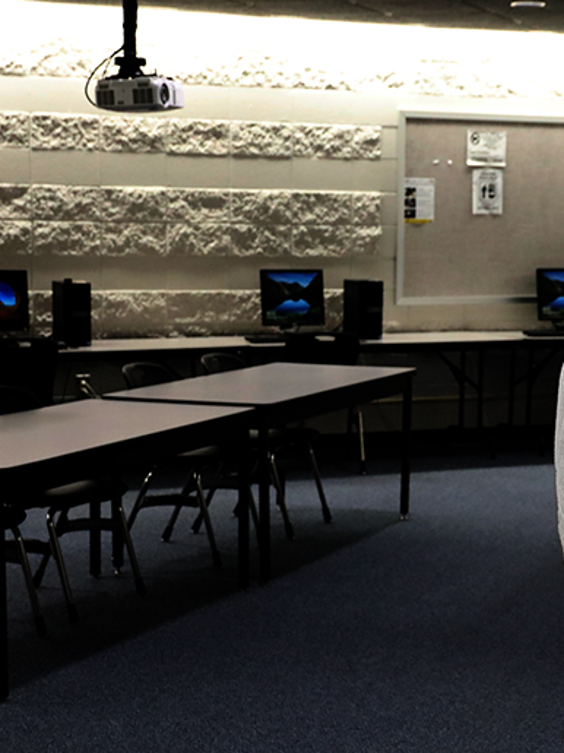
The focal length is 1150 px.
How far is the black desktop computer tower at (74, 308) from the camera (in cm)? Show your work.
Edge pixels: (71, 278), (71, 347)
Actual size ≈ 39.2 cm
Size in pixels = 347 − 278 = 69 px
Distance from the camera = focal length × actual size / size in pixels = 1150 × 39.2 / 69 = 653.3 cm
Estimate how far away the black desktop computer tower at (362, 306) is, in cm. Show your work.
Edge pixels: (362, 279), (362, 340)
Actual size ≈ 37.9 cm
Size in pixels = 340 − 279 = 61 px
Distance from the camera = focal length × actual size / size in pixels = 1150 × 37.9 / 61 = 714.5 cm
